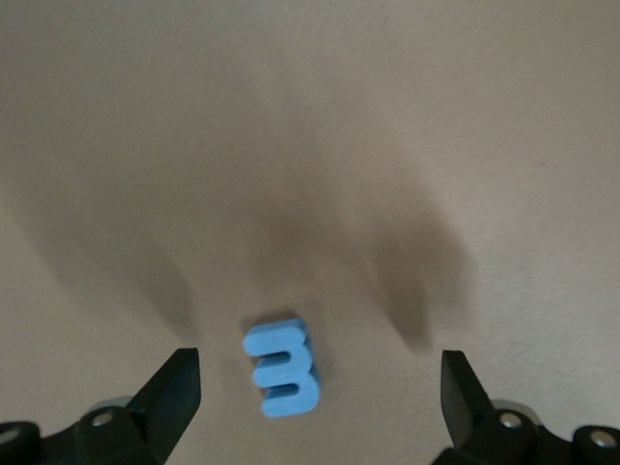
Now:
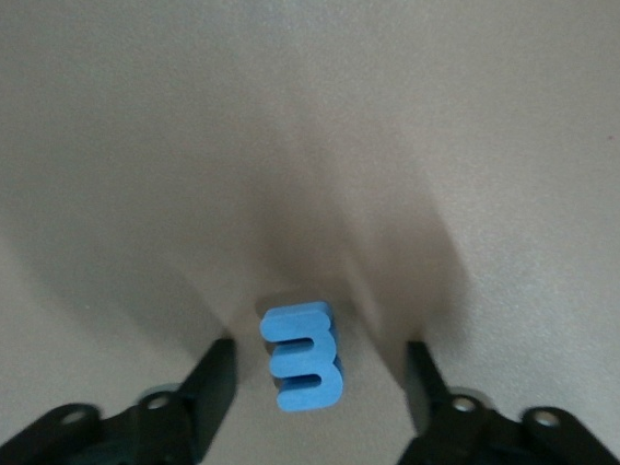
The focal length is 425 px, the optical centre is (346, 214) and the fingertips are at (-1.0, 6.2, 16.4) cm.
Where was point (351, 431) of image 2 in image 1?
[331, 435]
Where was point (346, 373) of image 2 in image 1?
[323, 380]
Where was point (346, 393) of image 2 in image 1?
[322, 399]
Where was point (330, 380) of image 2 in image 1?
[307, 388]
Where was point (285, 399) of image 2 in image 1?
[269, 407]
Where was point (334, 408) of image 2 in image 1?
[313, 413]
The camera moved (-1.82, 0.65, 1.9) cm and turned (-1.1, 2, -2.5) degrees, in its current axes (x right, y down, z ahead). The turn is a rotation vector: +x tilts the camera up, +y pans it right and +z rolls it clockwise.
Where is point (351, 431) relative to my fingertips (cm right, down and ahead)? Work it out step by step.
Match in image 1: (331, 435)
Lens distortion: small
With the camera's turn undone = (331, 435) rotated by (1.1, -2, 2.5) degrees = (307, 424)
Disparity in x = 307 - 351 = -44 px
Pixels from centre = 307 - 346 = -39 px
Depth = (focal length * move right - pixels from centre * move ahead) / disparity = (425 * (-1.82) - (-39) * 1.9) / (-44) = (-773.5 - (-74.1)) / (-44) = -699.4 / (-44) = 15.9 cm
Right of the camera = (x - centre x) * depth / focal length = (351 - 346) * 15.9 / 425 = 0.2 cm
Down from the camera = (y - centre y) * depth / focal length = (431 - 214) * 15.9 / 425 = 8.1 cm
From the fingertips = (right, down, depth) - fingertips = (0.2, 8.1, 15.9) - (-1.0, 6.2, 16.4) = (1.2, 1.9, -0.5) cm
Between the fingers? no
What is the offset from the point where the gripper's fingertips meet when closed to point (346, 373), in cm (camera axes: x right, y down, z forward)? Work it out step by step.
Match in image 1: (323, 380)
Lens distortion: small
With the camera's turn undone = (323, 380) rotated by (1.1, -2, 2.5) degrees = (301, 370)
Disparity in x = 301 - 346 = -45 px
Pixels from centre = 301 - 346 = -45 px
Depth = (focal length * move right - pixels from centre * move ahead) / disparity = (425 * (-1.82) - (-45) * 1.9) / (-45) = (-773.5 - (-85.5)) / (-45) = -688 / (-45) = 15.3 cm
Right of the camera = (x - centre x) * depth / focal length = (346 - 346) * 15.3 / 425 = 0.0 cm
Down from the camera = (y - centre y) * depth / focal length = (373 - 214) * 15.3 / 425 = 5.7 cm
From the fingertips = (right, down, depth) - fingertips = (0.0, 5.7, 15.3) - (-1.0, 6.2, 16.4) = (1.0, -0.5, -1.1) cm
Between the fingers? yes
